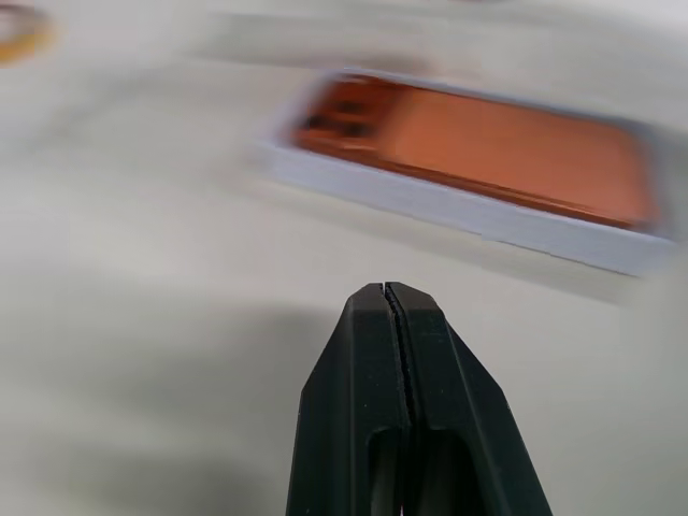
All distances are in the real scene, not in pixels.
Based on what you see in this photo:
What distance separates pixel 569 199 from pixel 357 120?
3.87 inches

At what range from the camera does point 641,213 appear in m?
0.160

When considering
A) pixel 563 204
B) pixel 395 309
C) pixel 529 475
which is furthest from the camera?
pixel 563 204

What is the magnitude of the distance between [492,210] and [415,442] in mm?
126

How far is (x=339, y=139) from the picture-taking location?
0.191 m

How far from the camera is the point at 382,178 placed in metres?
0.178

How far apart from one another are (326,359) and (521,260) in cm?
12.3

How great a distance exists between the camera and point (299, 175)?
0.195 m

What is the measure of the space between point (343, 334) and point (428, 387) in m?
0.018

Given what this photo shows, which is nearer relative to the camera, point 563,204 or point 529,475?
point 529,475

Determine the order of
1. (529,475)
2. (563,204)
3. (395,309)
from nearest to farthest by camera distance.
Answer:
(529,475) < (395,309) < (563,204)

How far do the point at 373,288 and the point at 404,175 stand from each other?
0.313ft

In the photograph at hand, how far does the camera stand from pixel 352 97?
21.5 cm

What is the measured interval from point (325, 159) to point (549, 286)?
10.4 cm

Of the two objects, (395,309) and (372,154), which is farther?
(372,154)

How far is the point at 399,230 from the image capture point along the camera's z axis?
0.588 feet

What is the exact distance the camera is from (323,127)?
0.197m

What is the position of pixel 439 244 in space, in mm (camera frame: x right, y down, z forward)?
(39, -6, 173)

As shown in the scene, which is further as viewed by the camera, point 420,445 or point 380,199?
point 380,199

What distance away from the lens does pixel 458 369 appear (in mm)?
65

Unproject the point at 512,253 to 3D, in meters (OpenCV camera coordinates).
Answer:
(0.068, -0.003, 0.170)

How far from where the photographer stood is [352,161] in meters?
0.180

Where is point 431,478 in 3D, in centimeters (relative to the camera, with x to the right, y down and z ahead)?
(1.3, 3.1, 6.0)
